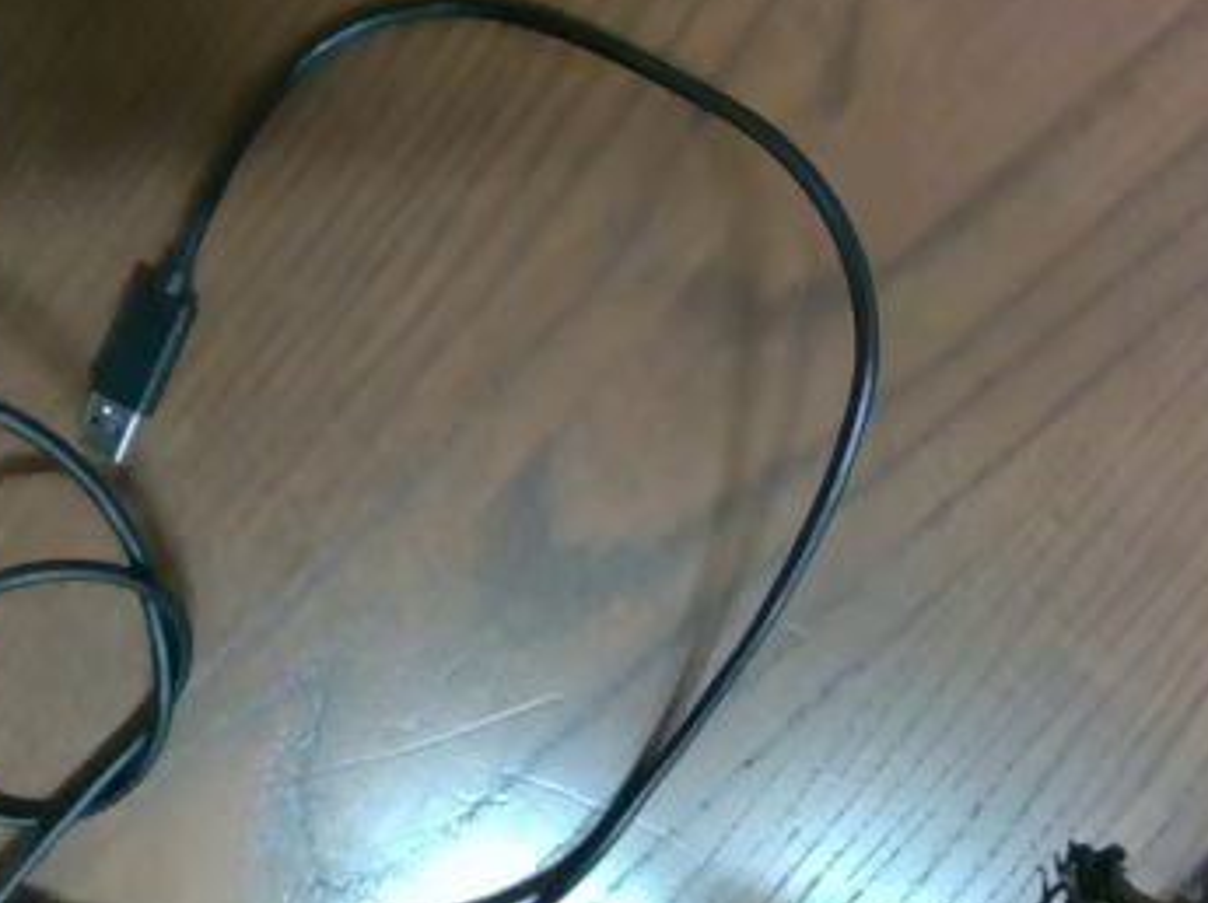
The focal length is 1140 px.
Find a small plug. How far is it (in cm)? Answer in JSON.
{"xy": [152, 323], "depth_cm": 25.4}
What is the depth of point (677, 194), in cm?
25.6
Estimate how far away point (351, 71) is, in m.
0.250
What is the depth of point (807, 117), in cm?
25.4
